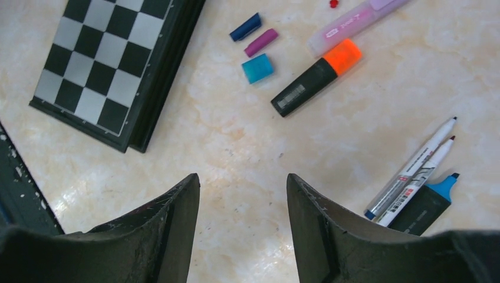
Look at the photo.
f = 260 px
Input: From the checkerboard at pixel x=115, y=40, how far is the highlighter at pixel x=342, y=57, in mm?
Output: ~261 mm
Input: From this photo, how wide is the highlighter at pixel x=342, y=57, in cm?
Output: The highlighter at pixel x=342, y=57: about 2.6 cm.
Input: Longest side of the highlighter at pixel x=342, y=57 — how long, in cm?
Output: It's 10.5 cm long.
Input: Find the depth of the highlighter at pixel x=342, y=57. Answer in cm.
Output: About 26.6 cm from the camera.
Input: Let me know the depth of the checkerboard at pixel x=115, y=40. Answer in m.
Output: It's 0.300 m away.
